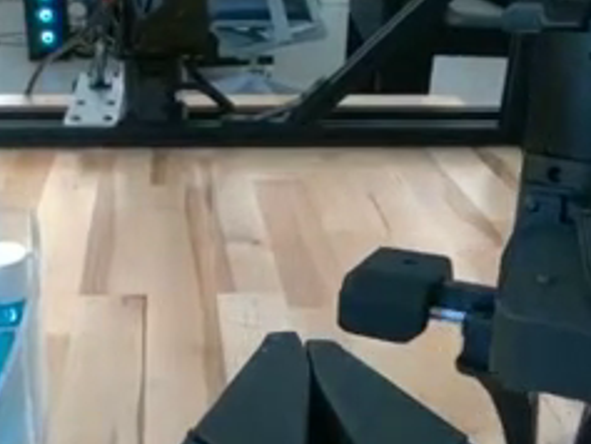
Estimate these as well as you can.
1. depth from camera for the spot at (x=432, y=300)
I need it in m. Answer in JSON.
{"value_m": 0.323}
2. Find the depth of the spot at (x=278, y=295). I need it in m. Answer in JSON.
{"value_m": 0.452}
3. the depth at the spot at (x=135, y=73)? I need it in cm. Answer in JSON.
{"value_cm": 66.3}
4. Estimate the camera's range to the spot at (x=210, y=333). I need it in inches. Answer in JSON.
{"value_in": 16.4}
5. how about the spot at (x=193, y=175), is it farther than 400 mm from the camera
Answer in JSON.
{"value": true}
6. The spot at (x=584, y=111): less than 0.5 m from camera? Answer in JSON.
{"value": true}
